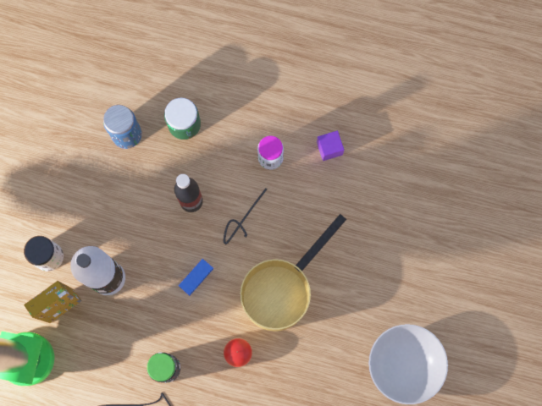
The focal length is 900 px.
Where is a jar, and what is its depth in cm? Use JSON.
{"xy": [270, 152], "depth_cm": 223.7}
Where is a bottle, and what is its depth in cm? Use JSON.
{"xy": [97, 271], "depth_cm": 202.0}
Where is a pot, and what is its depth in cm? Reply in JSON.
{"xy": [281, 288], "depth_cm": 226.8}
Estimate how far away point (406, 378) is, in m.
2.22
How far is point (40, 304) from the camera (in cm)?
209.0
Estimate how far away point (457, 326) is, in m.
2.25
